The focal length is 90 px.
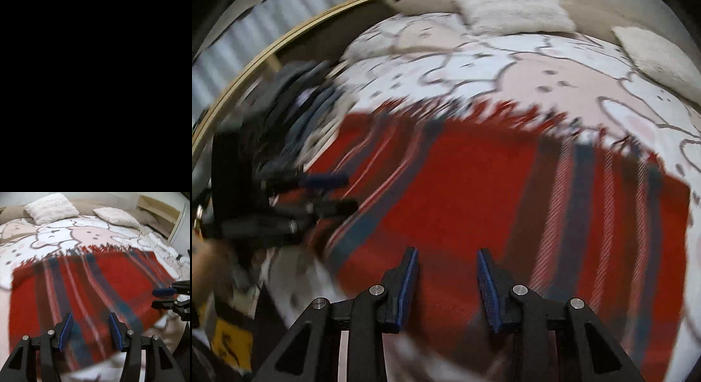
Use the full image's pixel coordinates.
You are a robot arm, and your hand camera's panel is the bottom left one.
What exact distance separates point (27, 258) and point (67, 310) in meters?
0.24

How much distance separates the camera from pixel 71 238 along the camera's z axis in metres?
0.33

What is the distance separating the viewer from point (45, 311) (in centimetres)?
12.1

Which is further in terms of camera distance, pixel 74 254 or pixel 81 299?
pixel 74 254

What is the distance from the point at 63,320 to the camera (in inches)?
3.55

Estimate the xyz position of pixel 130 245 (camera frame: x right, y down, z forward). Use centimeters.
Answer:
(17.8, -20.6, 38.8)

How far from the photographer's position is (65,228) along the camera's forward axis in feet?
1.31

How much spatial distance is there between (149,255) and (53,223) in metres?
0.60

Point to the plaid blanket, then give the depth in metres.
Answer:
(85, 285), 0.161 metres

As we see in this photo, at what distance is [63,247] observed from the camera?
0.911ft

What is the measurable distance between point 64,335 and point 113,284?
13.2 centimetres

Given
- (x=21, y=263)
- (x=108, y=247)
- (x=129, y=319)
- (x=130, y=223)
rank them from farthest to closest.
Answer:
(x=130, y=223)
(x=108, y=247)
(x=21, y=263)
(x=129, y=319)

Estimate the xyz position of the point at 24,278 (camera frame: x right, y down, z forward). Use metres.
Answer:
(-0.142, -0.020, 0.139)

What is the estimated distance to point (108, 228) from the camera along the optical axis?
496mm

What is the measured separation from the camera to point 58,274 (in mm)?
161

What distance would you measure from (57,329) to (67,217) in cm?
84.3

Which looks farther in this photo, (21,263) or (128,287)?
(21,263)

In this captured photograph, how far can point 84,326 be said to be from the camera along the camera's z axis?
0.392 ft
